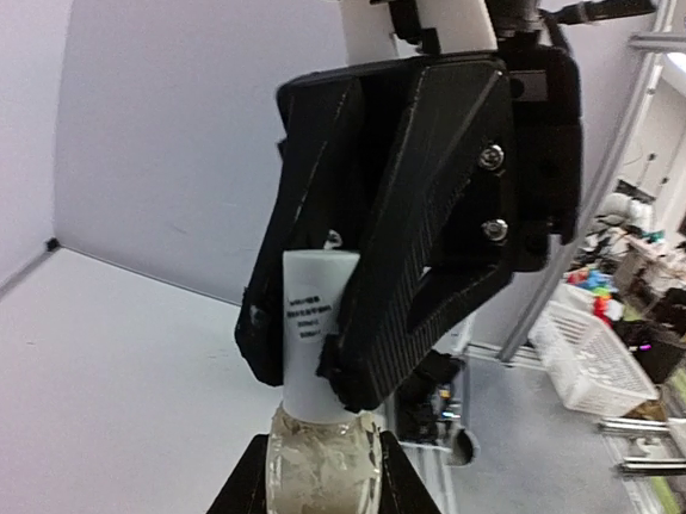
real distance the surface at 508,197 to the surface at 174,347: 24.8 inches
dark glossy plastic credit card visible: NO
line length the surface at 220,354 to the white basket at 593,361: 37.5 inches
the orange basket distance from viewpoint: not found
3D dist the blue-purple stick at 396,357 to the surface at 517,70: blue-purple stick not found
